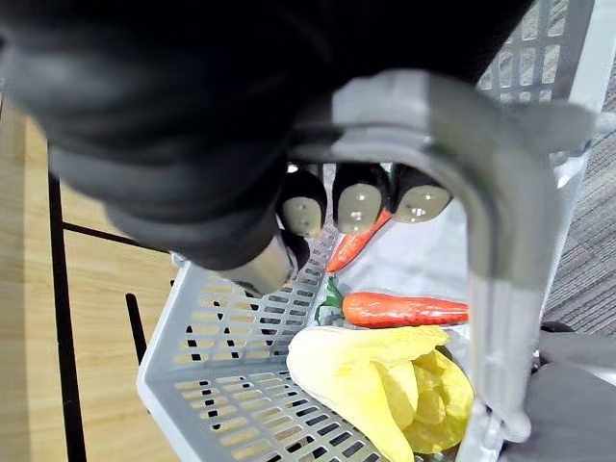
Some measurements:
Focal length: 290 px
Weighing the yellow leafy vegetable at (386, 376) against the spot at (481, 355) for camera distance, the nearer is the spot at (481, 355).
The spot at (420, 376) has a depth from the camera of 249 millimetres.
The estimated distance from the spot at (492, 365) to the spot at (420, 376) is 186 millimetres.
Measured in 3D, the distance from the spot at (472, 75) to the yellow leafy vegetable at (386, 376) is 238 millimetres.
